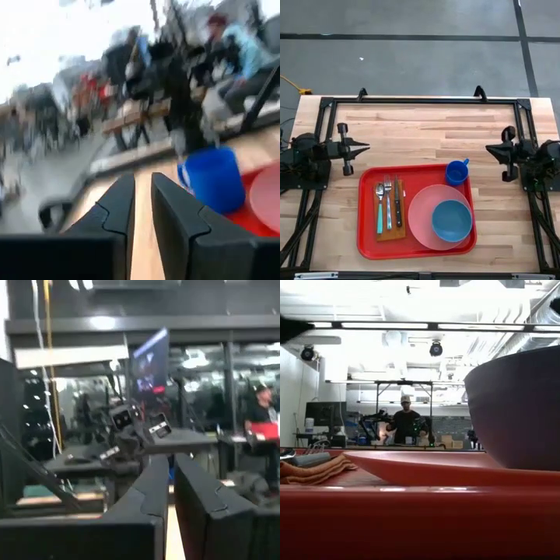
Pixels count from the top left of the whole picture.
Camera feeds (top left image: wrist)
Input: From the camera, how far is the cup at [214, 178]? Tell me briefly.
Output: 41 centimeters, roughly.
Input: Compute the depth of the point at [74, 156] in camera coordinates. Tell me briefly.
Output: 433 centimeters.
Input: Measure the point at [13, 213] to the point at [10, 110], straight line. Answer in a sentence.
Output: My estimate is 168 centimeters.
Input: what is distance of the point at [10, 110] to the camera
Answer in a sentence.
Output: I'd estimate 398 centimeters.
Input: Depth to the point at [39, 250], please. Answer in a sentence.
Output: It's roughly 3 centimeters from the lens.
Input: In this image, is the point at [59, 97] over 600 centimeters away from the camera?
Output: No.
